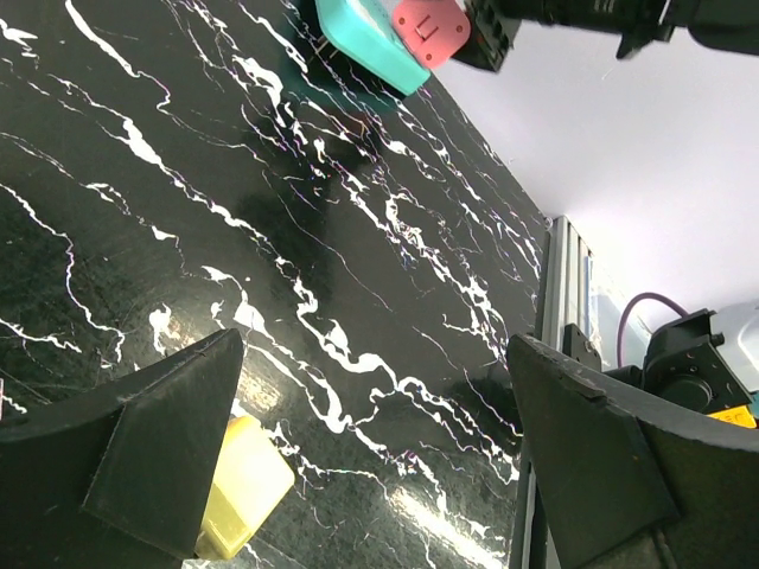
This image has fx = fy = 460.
Q: How deep is the socket near 362,42 relative to the fingertips, in the gripper's pointing direction? (Unit: cm)
A: 33
Q: left or right of the gripper, the yellow plug near 243,486?
A: left
Q: Is the socket near 362,42 leftwards compared to the claw?
A: Yes.
